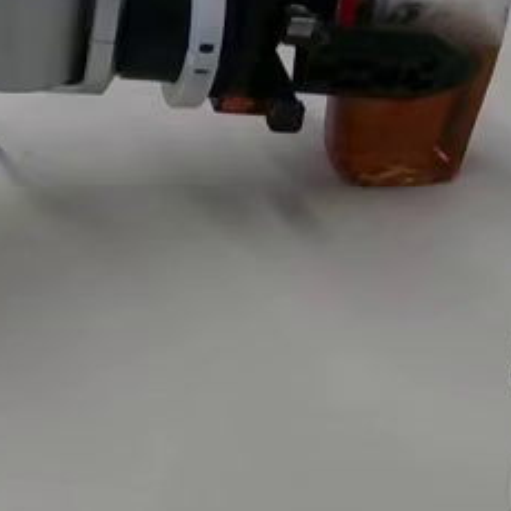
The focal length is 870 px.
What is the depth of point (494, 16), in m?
0.329
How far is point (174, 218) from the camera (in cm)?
35.6
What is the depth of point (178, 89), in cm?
32.0
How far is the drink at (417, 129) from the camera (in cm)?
34.3
